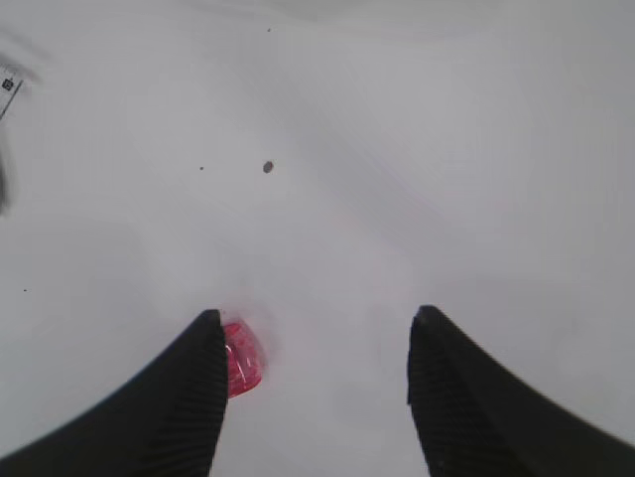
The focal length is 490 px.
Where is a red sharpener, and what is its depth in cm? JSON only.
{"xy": [241, 356], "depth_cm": 27.5}
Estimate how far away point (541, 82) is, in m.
0.274
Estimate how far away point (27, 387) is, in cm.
28.9
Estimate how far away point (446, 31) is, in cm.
27.1
